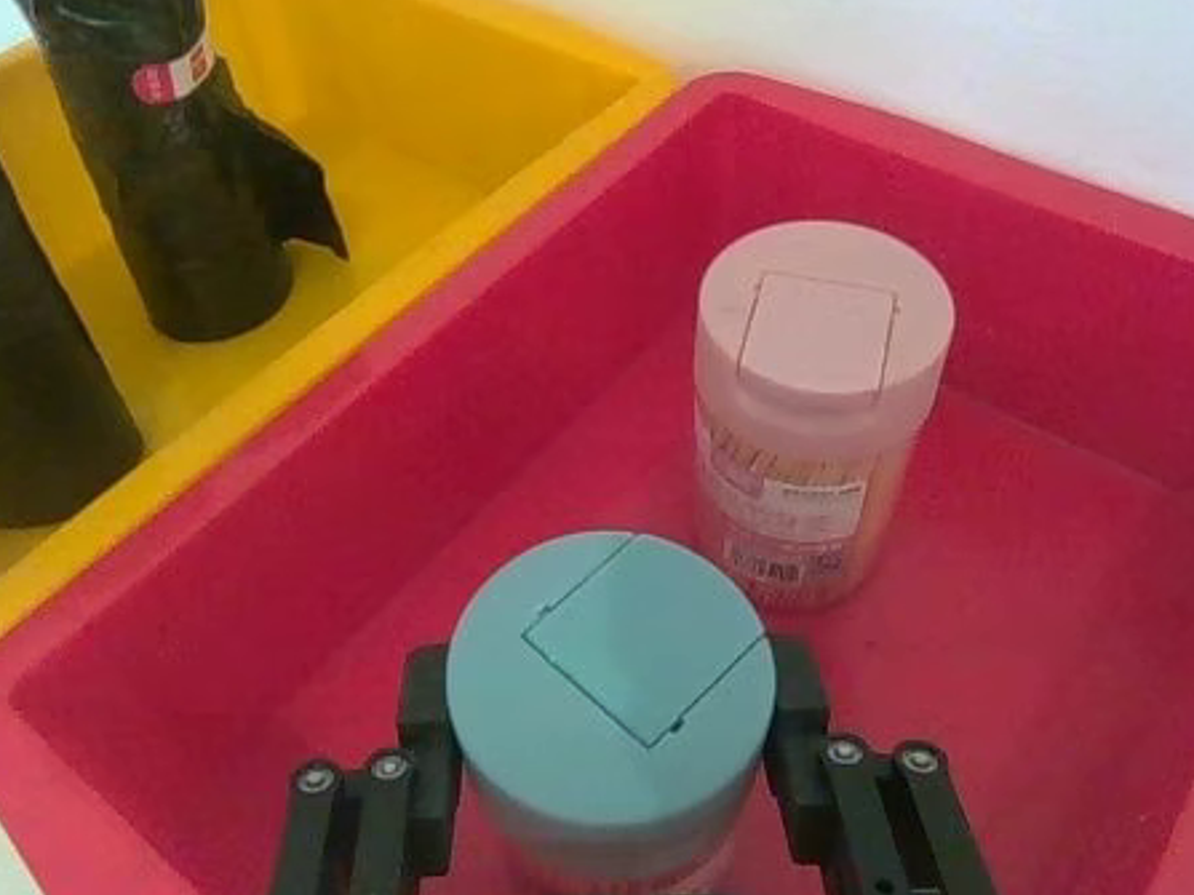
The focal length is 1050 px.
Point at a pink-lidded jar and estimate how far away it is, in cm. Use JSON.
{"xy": [826, 321], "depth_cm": 20.1}
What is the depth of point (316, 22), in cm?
35.4
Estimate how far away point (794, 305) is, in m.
0.204
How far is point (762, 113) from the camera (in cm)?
27.4
